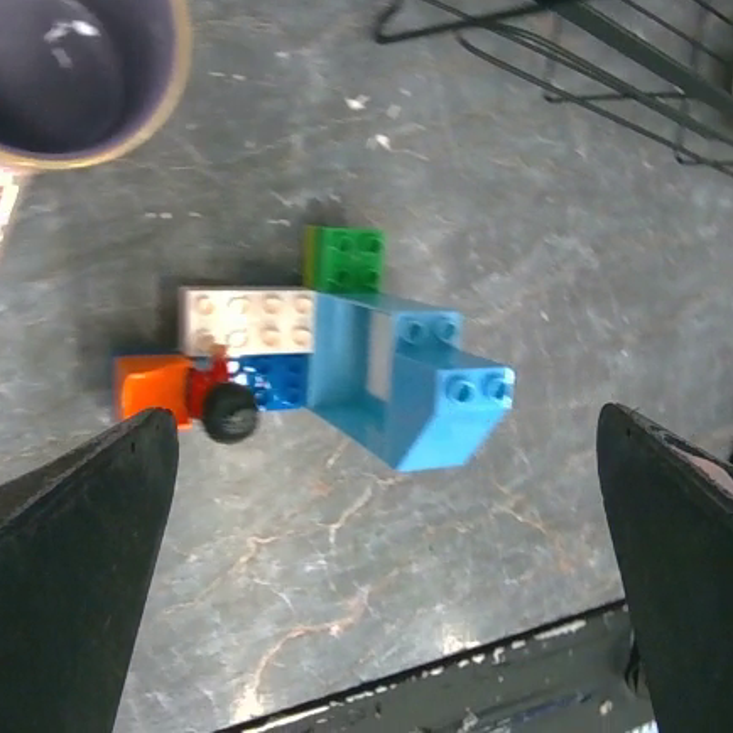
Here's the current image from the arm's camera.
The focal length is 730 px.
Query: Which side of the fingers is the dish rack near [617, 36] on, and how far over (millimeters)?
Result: right: 90 millimeters
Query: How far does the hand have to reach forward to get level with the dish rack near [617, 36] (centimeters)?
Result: roughly 19 centimeters
